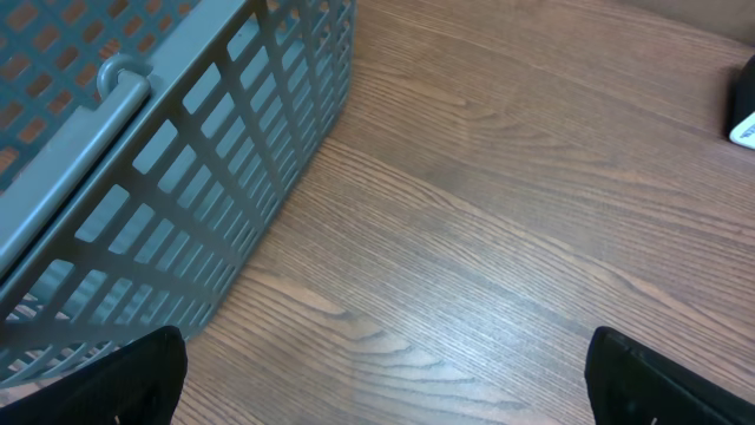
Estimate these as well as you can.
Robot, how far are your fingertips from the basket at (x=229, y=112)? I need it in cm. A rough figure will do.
18
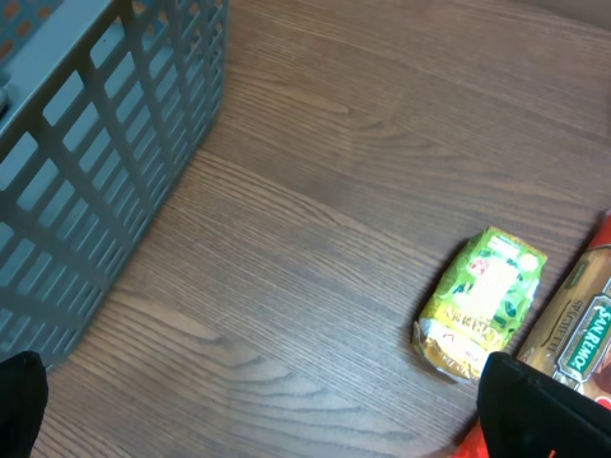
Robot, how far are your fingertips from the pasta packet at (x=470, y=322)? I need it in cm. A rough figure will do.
31
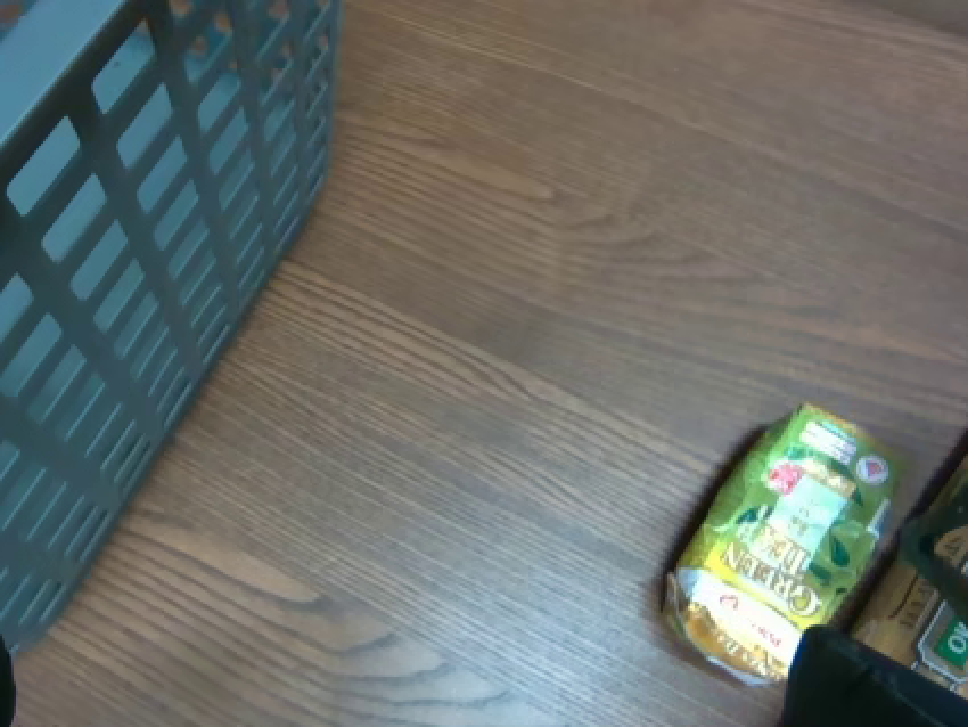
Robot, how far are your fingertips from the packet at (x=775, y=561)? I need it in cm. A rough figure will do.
31
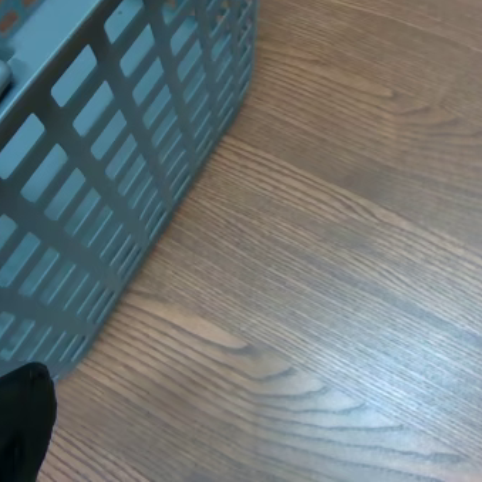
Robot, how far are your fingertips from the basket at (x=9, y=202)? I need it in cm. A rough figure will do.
14
